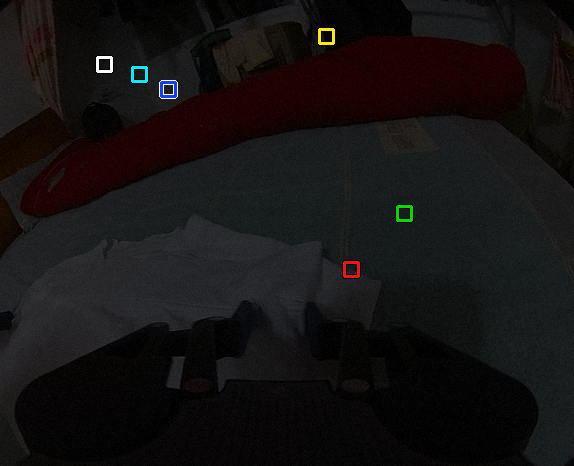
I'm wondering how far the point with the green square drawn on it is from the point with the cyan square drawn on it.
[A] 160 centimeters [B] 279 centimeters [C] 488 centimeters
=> B
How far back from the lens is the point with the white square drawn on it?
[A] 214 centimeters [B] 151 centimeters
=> B
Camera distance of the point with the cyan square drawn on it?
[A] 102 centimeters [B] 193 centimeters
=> B
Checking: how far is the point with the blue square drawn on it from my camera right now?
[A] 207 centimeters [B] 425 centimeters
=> A
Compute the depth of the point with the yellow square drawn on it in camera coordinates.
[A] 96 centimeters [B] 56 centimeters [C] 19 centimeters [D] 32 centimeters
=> A
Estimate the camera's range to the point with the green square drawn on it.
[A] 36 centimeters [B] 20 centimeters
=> B
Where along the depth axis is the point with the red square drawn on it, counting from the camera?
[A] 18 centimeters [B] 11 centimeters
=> A
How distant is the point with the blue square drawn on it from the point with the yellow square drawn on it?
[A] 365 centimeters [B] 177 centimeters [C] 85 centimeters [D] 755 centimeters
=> B
